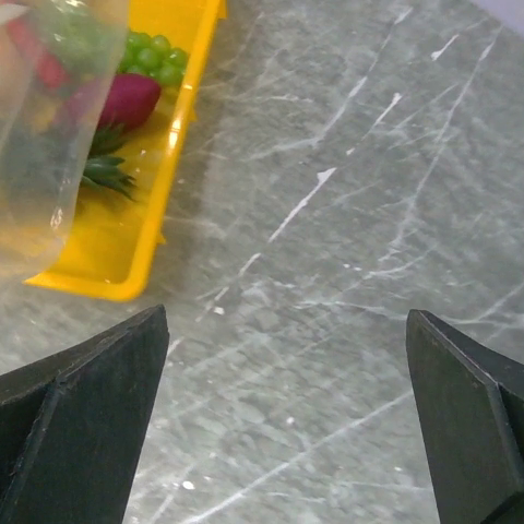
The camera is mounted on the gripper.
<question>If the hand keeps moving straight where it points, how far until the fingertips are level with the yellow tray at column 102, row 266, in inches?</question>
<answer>About 7.1 in.</answer>
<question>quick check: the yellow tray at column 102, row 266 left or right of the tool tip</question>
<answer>Left, as far as I can tell.</answer>
